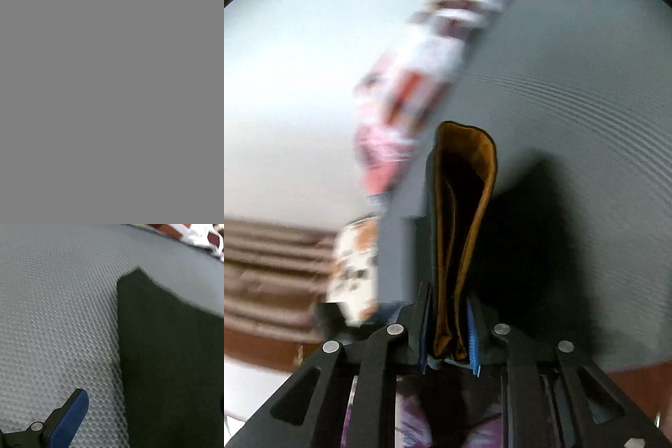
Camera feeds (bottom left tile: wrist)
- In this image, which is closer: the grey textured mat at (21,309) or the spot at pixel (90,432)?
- the spot at pixel (90,432)
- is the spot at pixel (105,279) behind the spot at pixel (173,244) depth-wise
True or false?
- false
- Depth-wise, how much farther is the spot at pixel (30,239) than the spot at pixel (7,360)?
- 87 mm
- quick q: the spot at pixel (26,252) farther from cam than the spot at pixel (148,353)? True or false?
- true
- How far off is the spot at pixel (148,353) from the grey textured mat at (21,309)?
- 150 mm
